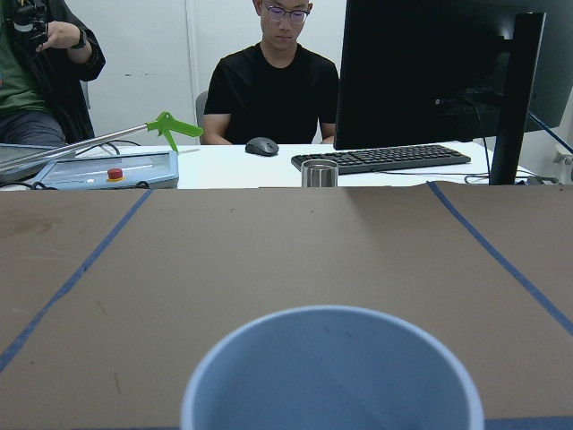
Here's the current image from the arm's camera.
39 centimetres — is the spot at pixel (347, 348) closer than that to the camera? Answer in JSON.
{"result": true}
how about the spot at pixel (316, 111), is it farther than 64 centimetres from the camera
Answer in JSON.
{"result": true}
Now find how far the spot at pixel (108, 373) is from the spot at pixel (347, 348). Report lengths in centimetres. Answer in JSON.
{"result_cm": 18.0}
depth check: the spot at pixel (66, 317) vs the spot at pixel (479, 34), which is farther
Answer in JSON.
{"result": "spot at pixel (479, 34)"}
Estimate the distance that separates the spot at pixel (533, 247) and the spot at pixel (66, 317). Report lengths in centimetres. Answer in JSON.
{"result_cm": 43.9}
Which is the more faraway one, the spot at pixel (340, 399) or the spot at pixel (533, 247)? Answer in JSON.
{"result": "spot at pixel (533, 247)"}
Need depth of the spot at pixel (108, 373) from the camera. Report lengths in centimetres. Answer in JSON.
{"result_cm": 26.7}
